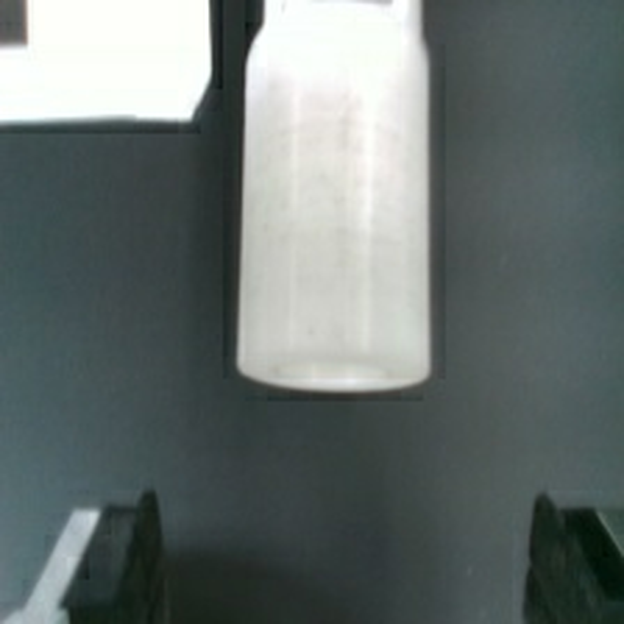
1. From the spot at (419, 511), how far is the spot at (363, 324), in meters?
0.060 meters
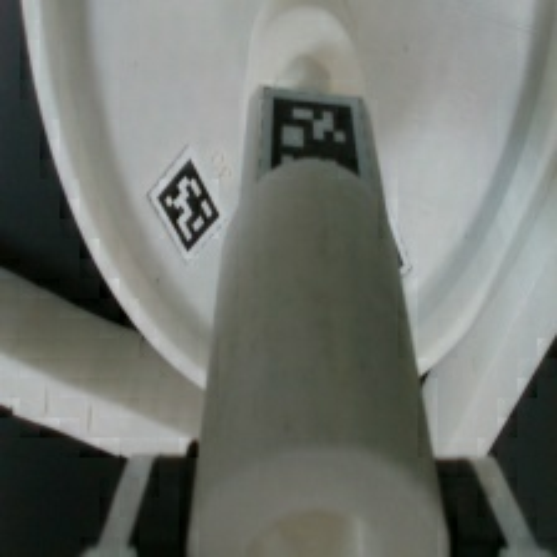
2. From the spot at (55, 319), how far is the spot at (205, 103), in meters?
0.097 meters
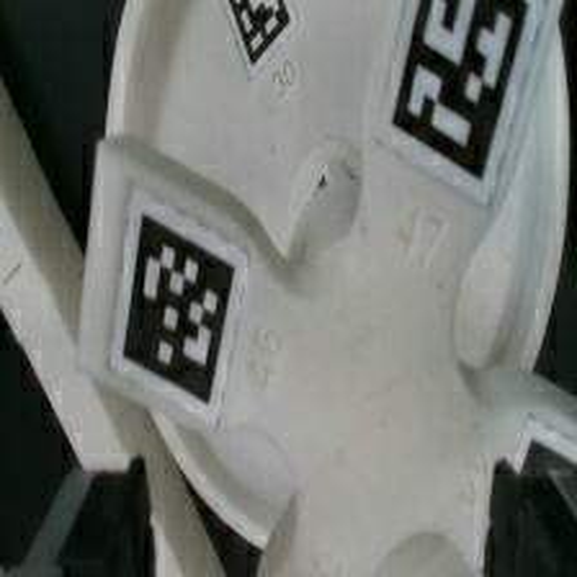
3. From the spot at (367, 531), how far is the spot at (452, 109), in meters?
0.054 meters
